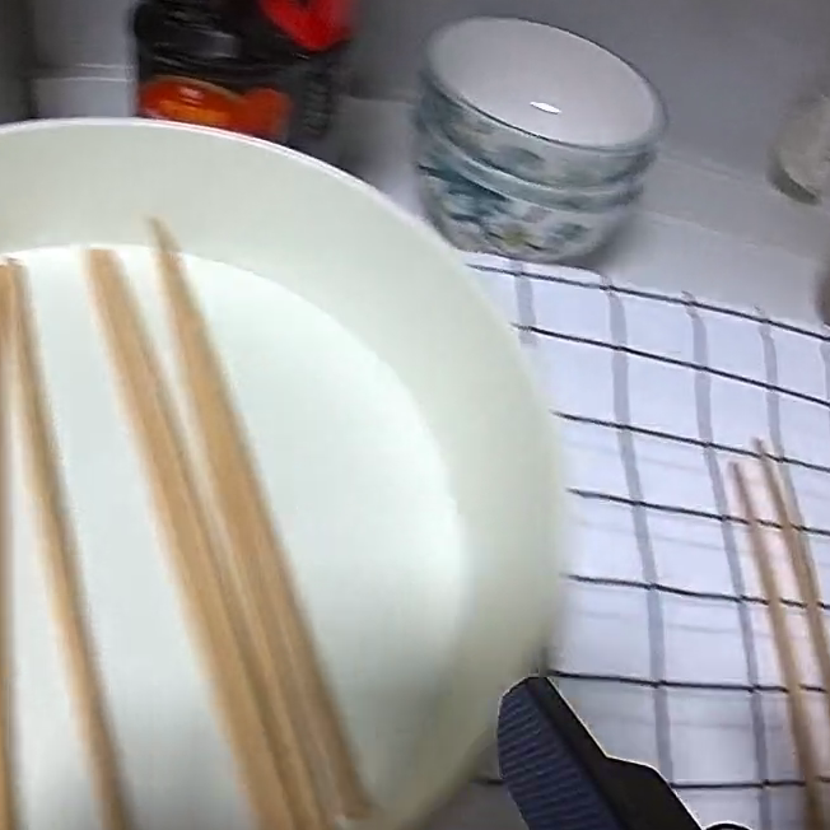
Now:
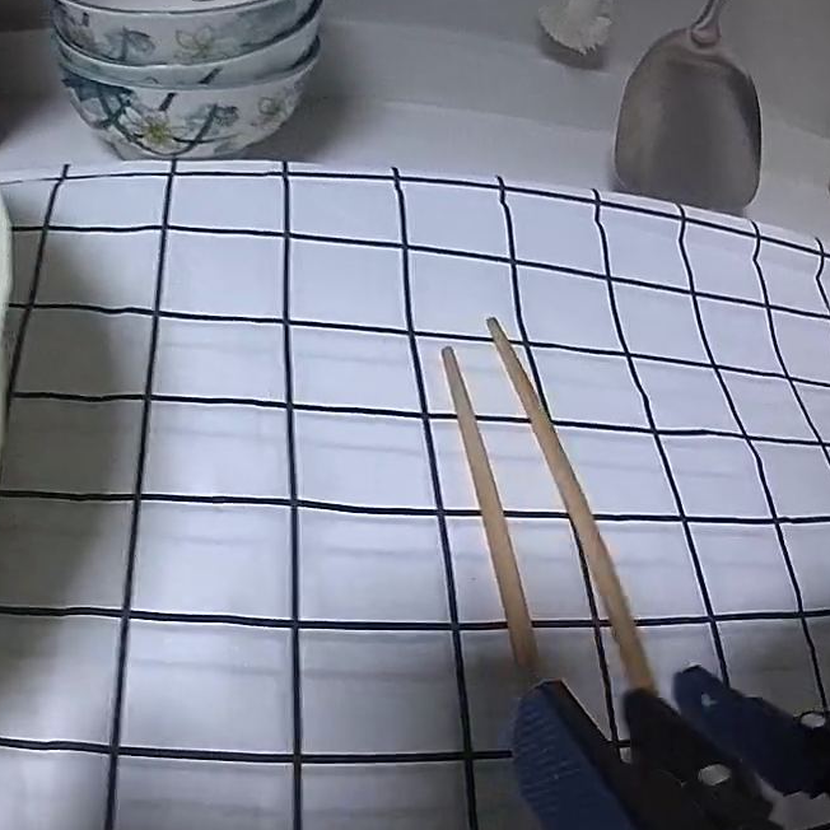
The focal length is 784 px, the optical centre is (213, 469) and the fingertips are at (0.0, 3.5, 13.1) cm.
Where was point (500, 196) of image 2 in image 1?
[763, 328]
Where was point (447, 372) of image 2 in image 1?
[734, 481]
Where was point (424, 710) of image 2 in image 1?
[733, 753]
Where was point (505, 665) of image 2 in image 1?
[782, 721]
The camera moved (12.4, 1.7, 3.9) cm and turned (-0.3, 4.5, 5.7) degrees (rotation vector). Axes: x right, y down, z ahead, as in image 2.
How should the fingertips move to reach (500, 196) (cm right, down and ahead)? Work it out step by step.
Same point in image 1: (763, 328)
Lens distortion: too large to triangulate
Depth ≈ 30.5 cm
Right of the camera ≈ 12.3 cm
Down from the camera ≈ -11.7 cm
From the fingertips = (right, down, depth) − fingertips = (12.3, -11.7, 30.5) − (0.0, 3.5, 13.1) = (12.3, -15.2, 17.4) cm
If I closed now, would that point be between the fingertips? no
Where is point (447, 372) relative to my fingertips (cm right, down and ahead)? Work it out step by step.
Same point in image 1: (734, 481)
Lens distortion: too large to triangulate
Depth ≈ 27.2 cm
Right of the camera ≈ 8.4 cm
Down from the camera ≈ -3.5 cm
From the fingertips = (right, down, depth) − fingertips = (8.4, -3.5, 27.2) − (0.0, 3.5, 13.1) = (8.4, -7.0, 14.1) cm
If I closed now, would that point be between the fingertips? no
